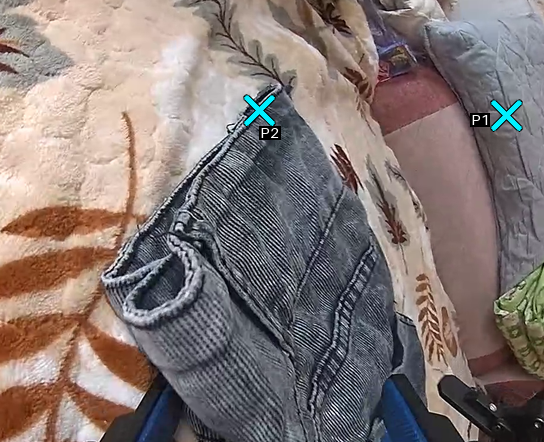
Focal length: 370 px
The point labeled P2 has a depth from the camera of 17.7 centimeters.
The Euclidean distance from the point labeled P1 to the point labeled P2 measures 63.4 centimeters.
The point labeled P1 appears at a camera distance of 58.4 centimeters.
